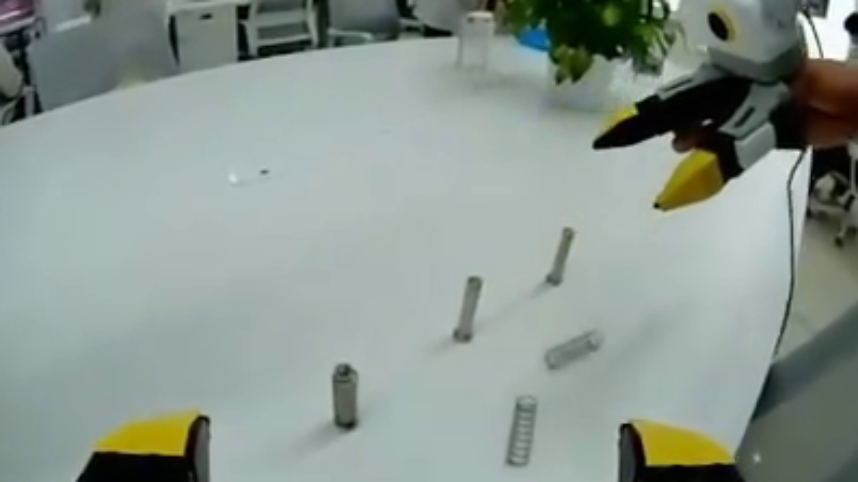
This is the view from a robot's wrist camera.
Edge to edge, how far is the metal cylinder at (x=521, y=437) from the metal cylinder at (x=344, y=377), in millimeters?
97
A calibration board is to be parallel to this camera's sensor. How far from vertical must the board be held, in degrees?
35
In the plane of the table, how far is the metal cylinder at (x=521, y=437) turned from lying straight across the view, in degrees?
76
